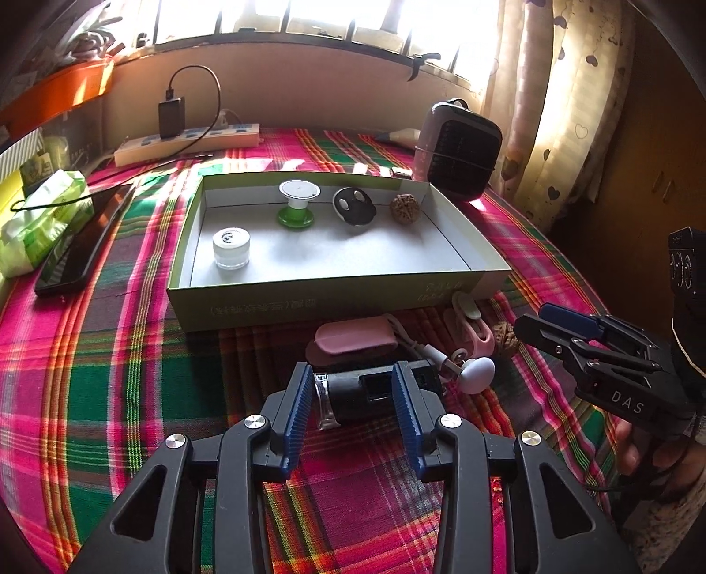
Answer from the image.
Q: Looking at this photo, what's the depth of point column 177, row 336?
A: It's 136mm away.
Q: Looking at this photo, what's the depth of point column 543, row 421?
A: It's 146mm away.
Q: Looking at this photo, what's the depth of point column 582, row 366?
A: It's 100mm away.
